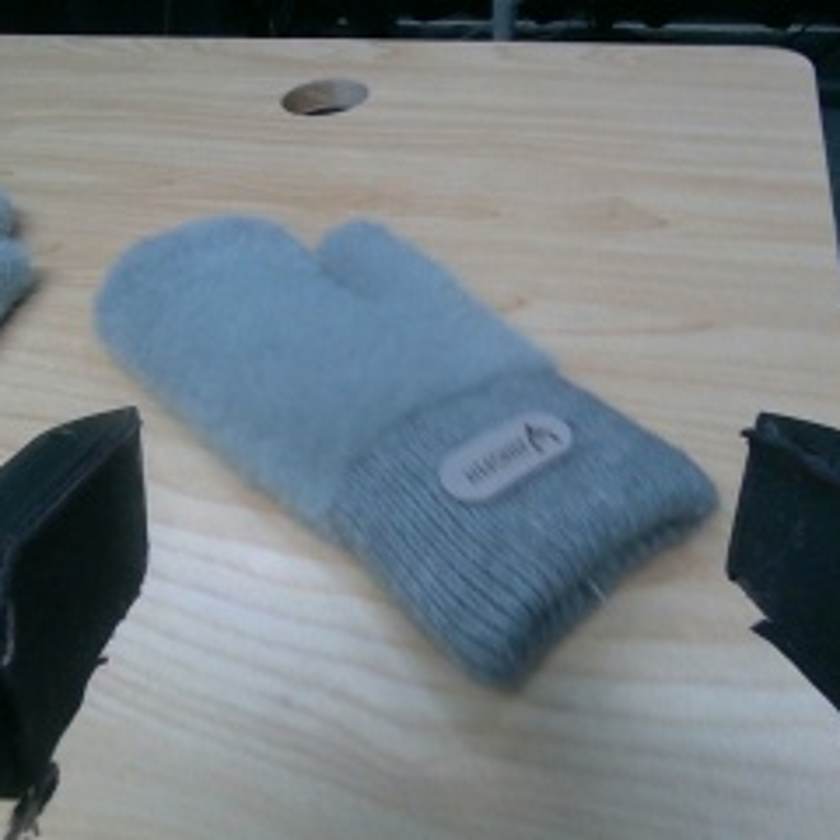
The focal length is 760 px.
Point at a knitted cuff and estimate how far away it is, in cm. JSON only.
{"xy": [516, 495], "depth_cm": 17.6}
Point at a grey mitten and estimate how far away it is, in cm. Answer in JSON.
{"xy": [355, 383], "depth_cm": 20.5}
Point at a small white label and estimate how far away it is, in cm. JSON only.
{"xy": [519, 446], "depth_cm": 18.5}
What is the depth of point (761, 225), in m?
0.30
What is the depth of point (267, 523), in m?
0.22
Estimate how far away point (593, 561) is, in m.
0.17
